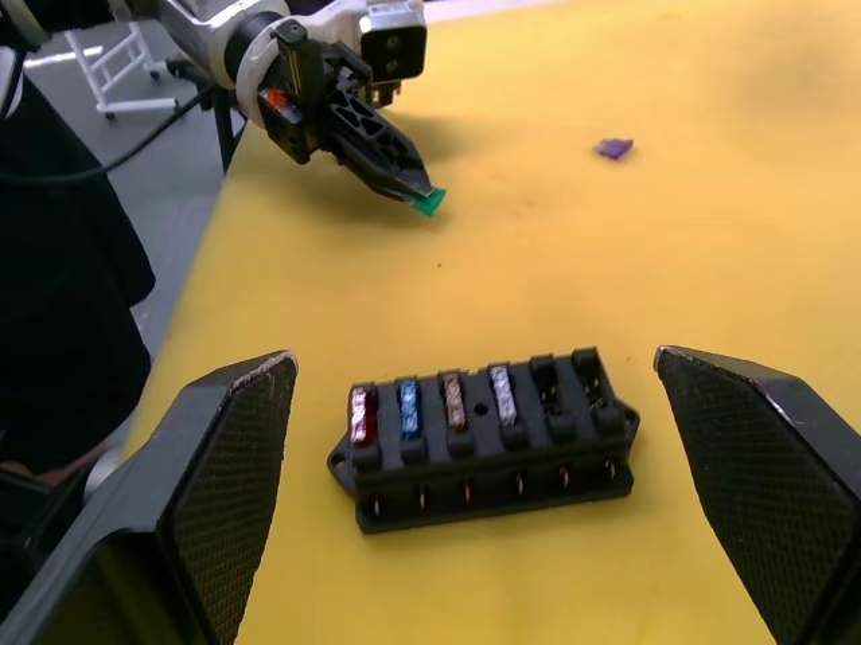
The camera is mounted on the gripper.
The width across the black fuse box located at [557, 453] works out to 4.6 cm.
In the real world, the longest dimension of the black fuse box located at [557, 453] is about 11.1 cm.
